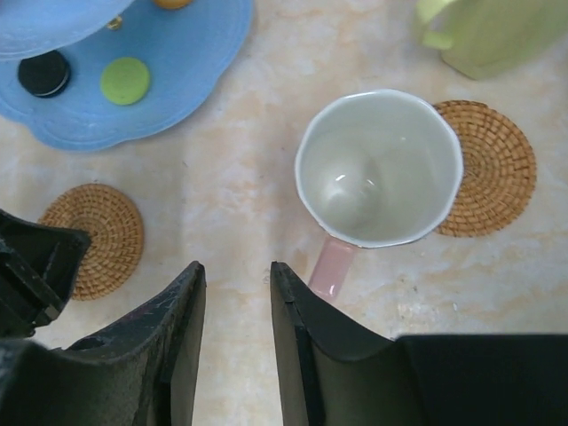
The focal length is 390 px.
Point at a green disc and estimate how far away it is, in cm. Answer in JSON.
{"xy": [125, 79], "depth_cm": 33.4}
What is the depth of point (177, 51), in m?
0.339
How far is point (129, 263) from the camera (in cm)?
31.4
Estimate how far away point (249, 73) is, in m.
0.332
